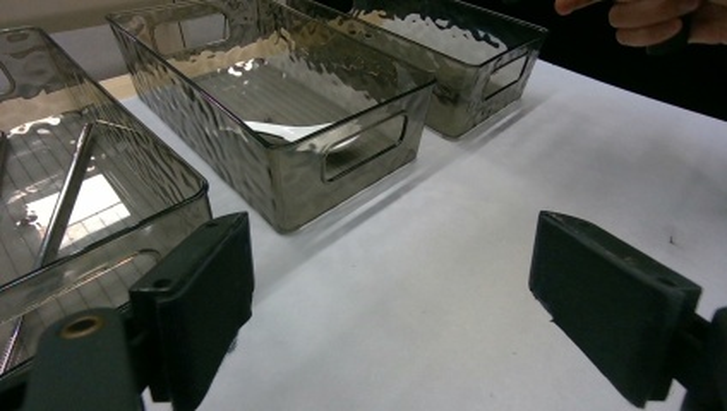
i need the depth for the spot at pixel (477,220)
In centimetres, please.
~28.8 centimetres.
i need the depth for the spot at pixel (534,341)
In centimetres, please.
~21.8 centimetres.
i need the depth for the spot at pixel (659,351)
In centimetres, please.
~6.3 centimetres.
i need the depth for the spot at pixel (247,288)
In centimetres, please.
~9.3 centimetres.
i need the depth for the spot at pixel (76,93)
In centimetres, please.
~31.3 centimetres.
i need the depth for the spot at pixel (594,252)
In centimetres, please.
~7.4 centimetres.
